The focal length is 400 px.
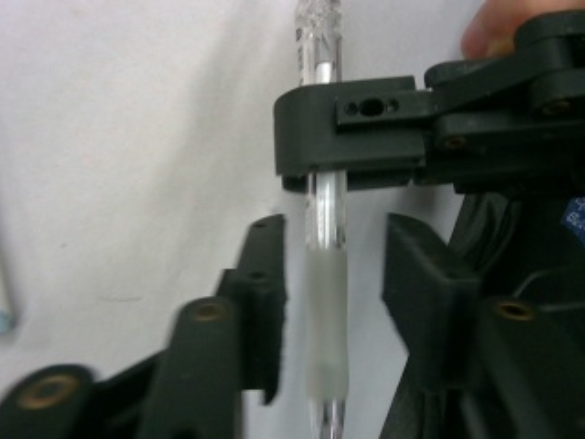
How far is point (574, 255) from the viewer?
0.870 feet

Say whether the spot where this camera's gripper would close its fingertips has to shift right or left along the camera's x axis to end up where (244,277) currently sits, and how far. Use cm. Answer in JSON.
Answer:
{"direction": "left", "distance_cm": 2.2}

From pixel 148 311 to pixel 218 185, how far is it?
2.17 inches

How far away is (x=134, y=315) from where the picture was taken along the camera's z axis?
0.147 meters

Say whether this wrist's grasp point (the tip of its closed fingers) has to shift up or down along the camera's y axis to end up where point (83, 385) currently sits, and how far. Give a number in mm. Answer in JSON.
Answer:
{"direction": "down", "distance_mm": 17}

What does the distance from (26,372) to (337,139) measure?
0.131 meters

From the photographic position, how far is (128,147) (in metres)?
0.156

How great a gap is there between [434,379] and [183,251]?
110mm

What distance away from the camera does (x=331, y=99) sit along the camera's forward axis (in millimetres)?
89

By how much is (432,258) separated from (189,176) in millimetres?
112

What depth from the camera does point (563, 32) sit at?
0.069 meters

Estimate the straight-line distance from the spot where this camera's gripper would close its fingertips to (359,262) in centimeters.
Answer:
6.3

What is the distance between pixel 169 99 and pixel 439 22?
14.6 centimetres

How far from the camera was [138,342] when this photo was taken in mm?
146

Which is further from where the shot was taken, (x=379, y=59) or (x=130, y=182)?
(x=379, y=59)

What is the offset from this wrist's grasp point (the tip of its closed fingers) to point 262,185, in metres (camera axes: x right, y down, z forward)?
(-0.025, -0.022, 0.054)

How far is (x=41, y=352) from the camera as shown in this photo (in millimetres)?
138

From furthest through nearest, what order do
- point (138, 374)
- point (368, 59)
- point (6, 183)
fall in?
point (368, 59) > point (6, 183) > point (138, 374)

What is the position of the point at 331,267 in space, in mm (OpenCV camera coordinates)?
(9, 11, 94)

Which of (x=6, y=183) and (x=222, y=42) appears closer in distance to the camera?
(x=6, y=183)

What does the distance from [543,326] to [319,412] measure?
0.056 meters

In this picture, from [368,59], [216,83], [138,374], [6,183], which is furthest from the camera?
[368,59]

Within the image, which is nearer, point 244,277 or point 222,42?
point 244,277

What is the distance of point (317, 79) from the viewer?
98 millimetres

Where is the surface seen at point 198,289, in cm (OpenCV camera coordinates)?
(-3.6, 2.7, 15.4)

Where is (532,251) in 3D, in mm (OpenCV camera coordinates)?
(164, 22, 265)

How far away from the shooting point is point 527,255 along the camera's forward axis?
10.46 inches
